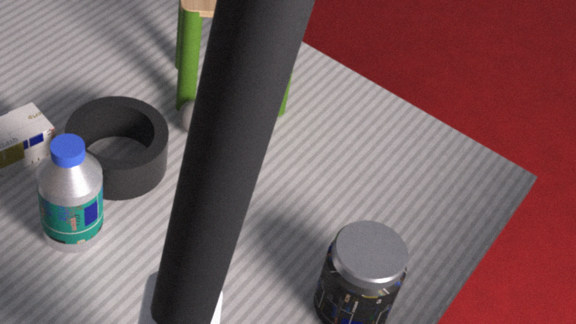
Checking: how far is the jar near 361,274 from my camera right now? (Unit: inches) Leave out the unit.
29.2
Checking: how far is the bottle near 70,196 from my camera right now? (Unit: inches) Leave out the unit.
30.1
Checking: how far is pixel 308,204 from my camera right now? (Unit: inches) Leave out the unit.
35.9
